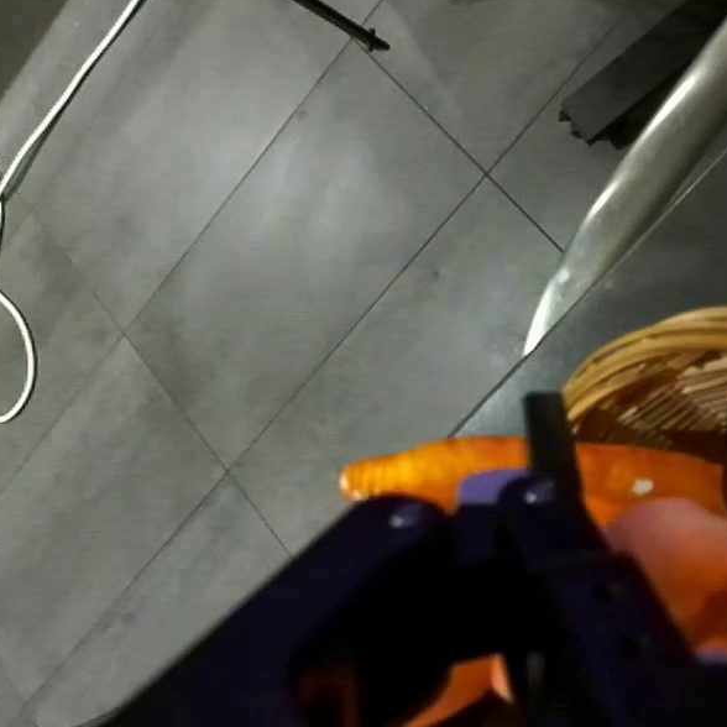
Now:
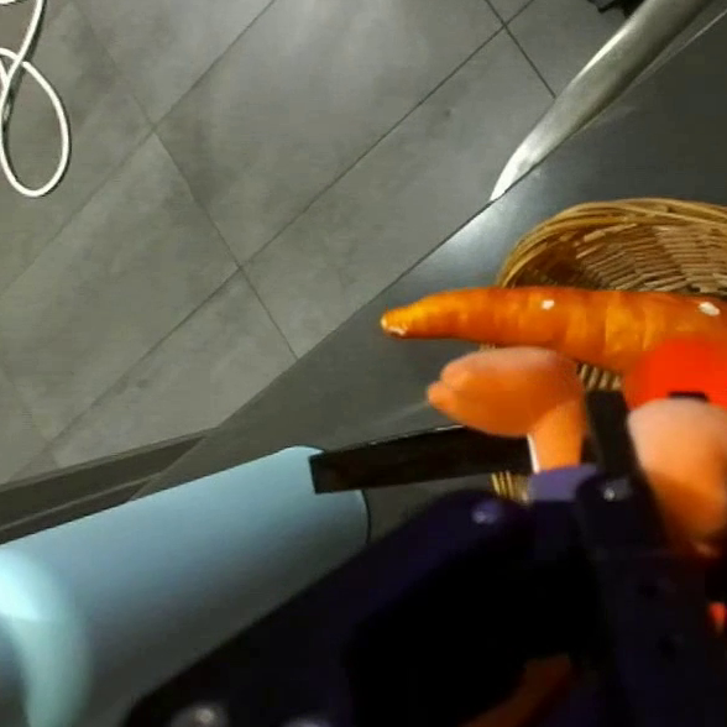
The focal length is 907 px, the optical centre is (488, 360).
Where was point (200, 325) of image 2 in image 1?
[188, 542]
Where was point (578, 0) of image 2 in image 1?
[562, 137]
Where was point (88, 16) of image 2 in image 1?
[48, 227]
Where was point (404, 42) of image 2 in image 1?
[382, 207]
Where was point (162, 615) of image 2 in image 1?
out of view
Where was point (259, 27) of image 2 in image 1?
[226, 214]
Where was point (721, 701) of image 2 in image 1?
on the gripper
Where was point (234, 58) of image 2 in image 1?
[203, 249]
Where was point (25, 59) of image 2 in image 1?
out of view
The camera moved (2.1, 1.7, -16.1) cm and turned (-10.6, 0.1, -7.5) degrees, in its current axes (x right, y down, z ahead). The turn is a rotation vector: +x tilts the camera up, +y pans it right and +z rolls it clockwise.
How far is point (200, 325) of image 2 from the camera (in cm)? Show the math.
Match in image 1: (188, 542)
Lens distortion: small
With the camera's turn undone = (188, 542) rotated by (10.6, -0.1, 7.5) degrees = (181, 332)
Disparity in x = 181 - 200 = -19 px
Pixels from centre = 181 - 488 = -307 px
Depth = (focal length * move right - pixels from centre * move ahead) / disparity = (907 * 2.1 - (-307) * (-16.1)) / (-19) = (1904.7 - 4942.7) / (-19) = -3038 / (-19) = 159.9 cm
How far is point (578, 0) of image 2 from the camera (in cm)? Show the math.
Match in image 1: (562, 137)
Lens distortion: small
With the camera's turn undone = (562, 137) rotated by (10.6, -0.1, 7.5) degrees = (607, -38)
Disparity in y = -38 - 0 = -38 px
Pixels from centre = -38 - 360 = -398 px
Depth = (focal length * move down - pixels from centre * move ahead) / disparity = (907 * 1.7 - (-398) * (-16.1)) / (-38) = (1541.9 - 6407.8) / (-38) = -4865.9 / (-38) = 128.0 cm
